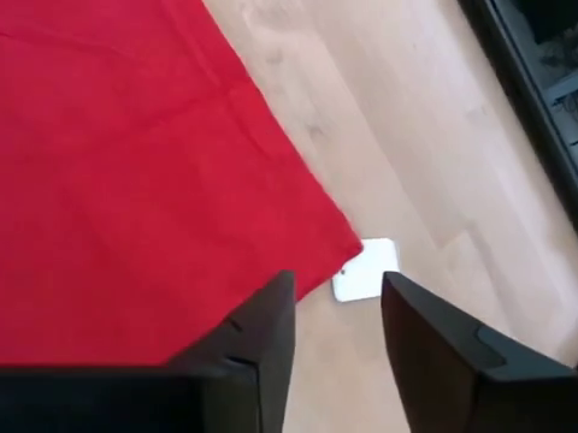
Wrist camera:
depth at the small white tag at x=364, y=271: 24.0 cm
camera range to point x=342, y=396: 21.8 cm
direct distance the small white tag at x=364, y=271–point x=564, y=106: 250.7 cm
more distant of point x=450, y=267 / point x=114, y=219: point x=450, y=267
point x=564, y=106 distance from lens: 213.0 cm
